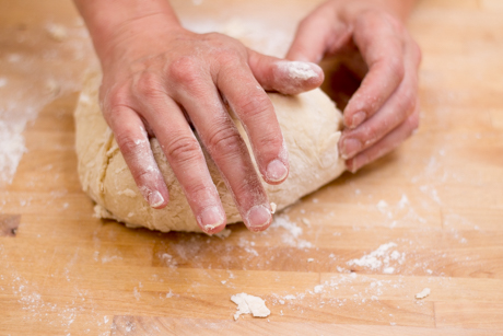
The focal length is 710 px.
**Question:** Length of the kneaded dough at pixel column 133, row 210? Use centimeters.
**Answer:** Approximately 23.5 centimeters

